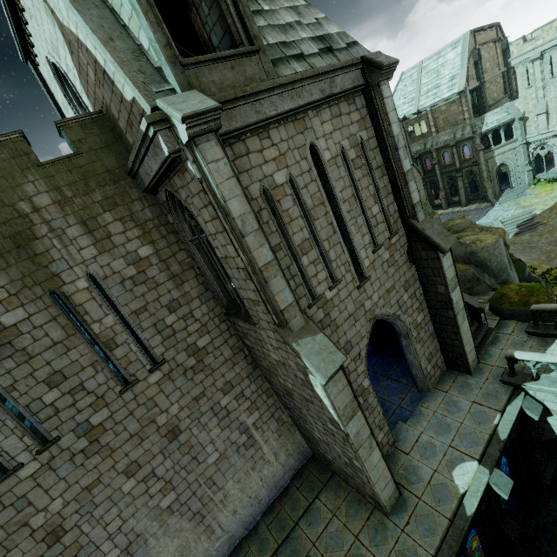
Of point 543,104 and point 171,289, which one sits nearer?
point 171,289

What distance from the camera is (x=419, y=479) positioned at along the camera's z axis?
9.45m

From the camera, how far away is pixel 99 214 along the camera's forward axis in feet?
26.5

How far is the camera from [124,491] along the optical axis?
844 centimetres

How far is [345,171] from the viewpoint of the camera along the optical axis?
28.8ft

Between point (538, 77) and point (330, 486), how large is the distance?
152 ft

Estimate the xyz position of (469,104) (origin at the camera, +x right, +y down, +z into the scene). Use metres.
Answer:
(24.18, -22.09, 35.25)

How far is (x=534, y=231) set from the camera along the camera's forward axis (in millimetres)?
29516

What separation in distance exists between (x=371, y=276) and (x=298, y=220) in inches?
136

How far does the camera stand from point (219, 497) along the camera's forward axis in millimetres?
9852

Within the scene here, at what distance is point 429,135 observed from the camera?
1588 inches

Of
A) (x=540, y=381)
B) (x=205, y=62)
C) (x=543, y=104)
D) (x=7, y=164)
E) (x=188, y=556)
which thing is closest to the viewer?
(x=205, y=62)

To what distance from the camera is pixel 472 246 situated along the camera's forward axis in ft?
55.0

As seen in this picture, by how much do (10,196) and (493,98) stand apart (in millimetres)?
53994

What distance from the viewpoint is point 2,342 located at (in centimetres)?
704

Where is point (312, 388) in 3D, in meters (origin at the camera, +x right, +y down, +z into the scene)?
(0.95, 3.04, 7.68)

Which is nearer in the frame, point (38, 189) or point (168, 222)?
point (38, 189)

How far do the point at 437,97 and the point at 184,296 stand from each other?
44.7 meters

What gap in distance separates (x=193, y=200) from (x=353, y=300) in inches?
228

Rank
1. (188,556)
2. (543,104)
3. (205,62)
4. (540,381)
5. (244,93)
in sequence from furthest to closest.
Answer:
1. (543,104)
2. (540,381)
3. (188,556)
4. (244,93)
5. (205,62)

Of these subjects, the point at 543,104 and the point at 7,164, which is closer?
the point at 7,164

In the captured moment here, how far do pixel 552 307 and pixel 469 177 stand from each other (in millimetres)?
34518

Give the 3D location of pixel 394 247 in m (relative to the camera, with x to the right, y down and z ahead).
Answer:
(4.30, -1.14, 10.31)
